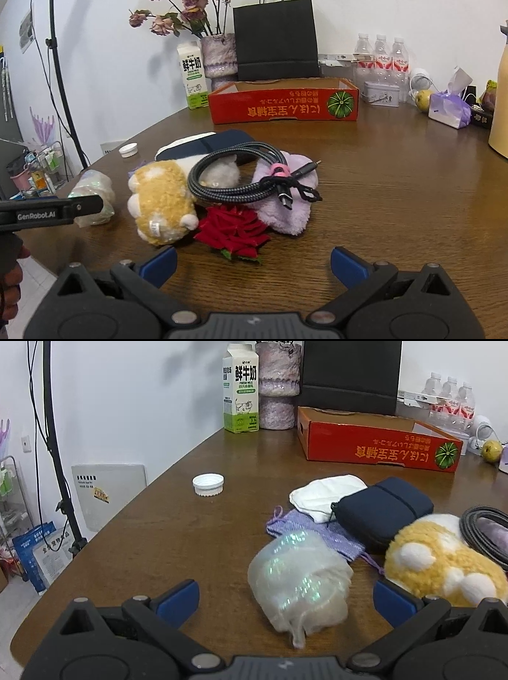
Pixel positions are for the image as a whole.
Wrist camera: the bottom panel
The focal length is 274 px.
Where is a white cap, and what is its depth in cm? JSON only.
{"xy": [208, 485], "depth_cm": 33.7}
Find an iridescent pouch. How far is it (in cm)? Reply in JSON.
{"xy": [301, 585], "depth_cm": 14.3}
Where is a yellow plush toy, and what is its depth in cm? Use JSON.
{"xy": [445, 563], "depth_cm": 16.1}
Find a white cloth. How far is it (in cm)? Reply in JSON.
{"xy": [326, 495], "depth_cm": 31.9}
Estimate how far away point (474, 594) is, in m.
0.136
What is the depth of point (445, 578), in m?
0.157
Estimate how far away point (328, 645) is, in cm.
16.3
